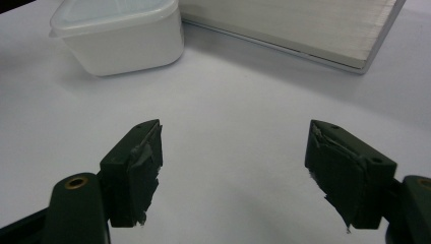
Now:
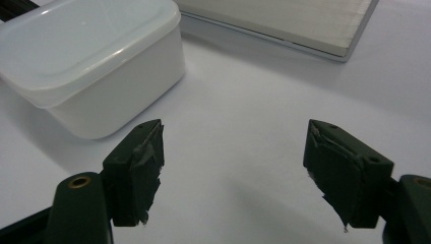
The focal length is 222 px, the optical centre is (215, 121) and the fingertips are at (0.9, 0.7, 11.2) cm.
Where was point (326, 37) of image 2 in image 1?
[344, 49]
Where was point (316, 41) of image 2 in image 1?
[334, 53]
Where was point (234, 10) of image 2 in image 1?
[248, 22]
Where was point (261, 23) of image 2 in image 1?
[277, 35]
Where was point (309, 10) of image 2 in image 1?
[326, 23]
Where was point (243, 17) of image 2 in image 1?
[258, 29]
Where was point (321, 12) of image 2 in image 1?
[338, 24]
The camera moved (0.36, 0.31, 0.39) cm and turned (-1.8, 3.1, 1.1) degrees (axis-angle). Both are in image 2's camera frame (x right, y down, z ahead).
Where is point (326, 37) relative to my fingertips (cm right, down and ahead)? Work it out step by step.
Same point in image 1: (344, 49)
Lens distortion: small
With the camera's turn undone = (344, 49) rotated by (1.8, -3.1, -1.1) degrees = (328, 41)
Parallax in y = 41 - 37 = 4 px, too small to triangulate
Depth by eye: about 21.4 cm
Right of the camera: about 10.9 cm
Down from the camera: about -8.3 cm
From the fingertips = (right, down, depth) - fingertips = (10.9, -8.3, 21.4) - (0.9, 0.7, 11.2) = (10.0, -9.0, 10.2) cm
Is that point where the fingertips would close? no
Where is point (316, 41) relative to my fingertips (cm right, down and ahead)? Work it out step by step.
Same point in image 1: (334, 53)
Lens distortion: small
With the camera's turn undone = (334, 53) rotated by (1.8, -3.1, -1.1) degrees = (319, 45)
Parallax in y = 45 - 41 = 4 px, too small to triangulate
Depth by eye: about 21.2 cm
Right of the camera: about 9.8 cm
Down from the camera: about -7.8 cm
From the fingertips = (right, down, depth) - fingertips = (9.8, -7.8, 21.2) - (0.9, 0.7, 11.2) = (8.9, -8.5, 10.0) cm
Is that point where the fingertips would close? no
